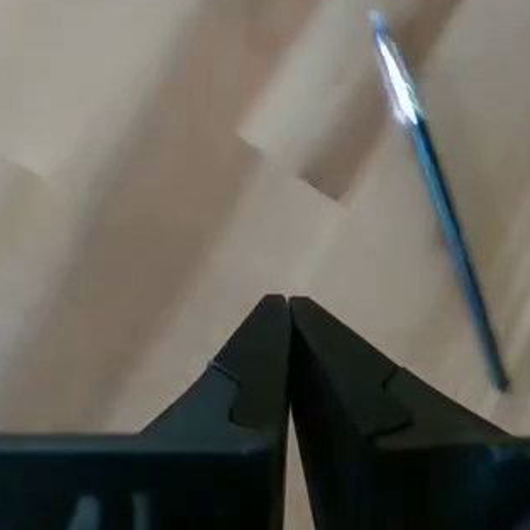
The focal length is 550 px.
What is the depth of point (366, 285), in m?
0.191
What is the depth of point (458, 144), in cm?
20.1
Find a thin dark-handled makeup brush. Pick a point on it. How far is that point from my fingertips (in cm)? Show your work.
Where the fingertips would meet: pixel (295, 327), depth ≈ 11.0 cm
Thin dark-handled makeup brush: pixel (407, 109), depth ≈ 19.7 cm
Ahead = object depth - fingertip depth = 19.7 - 11.0 = 8.7 cm
Right of the fingertips ≈ 4.8 cm
Down from the fingertips ≈ -6.3 cm
Total distance = √(ahead² + right² + down²) = √(8.7² + 4.8² + (-6.3)²) = 11.8 cm
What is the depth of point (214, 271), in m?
0.182
